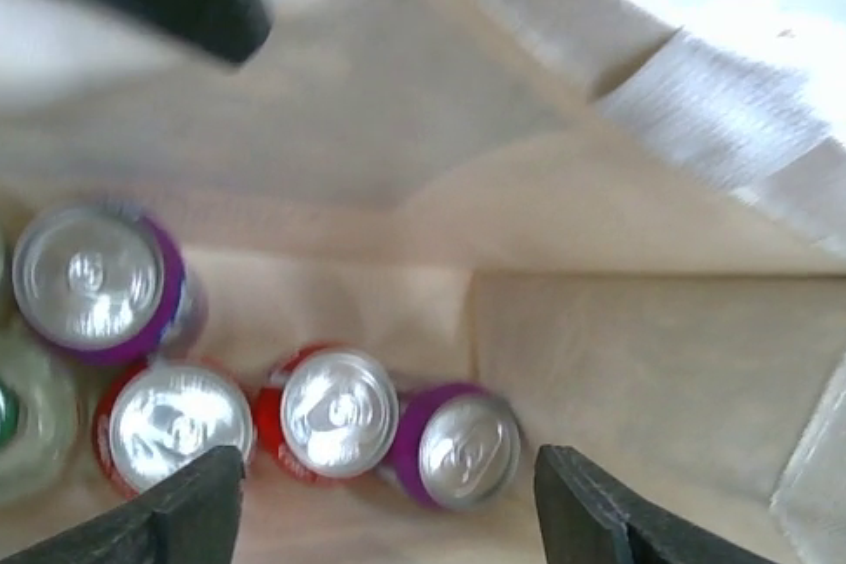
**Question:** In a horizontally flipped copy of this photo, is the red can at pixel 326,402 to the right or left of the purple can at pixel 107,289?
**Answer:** Left

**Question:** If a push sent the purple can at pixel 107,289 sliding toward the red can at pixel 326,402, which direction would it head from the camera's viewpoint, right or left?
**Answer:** Right

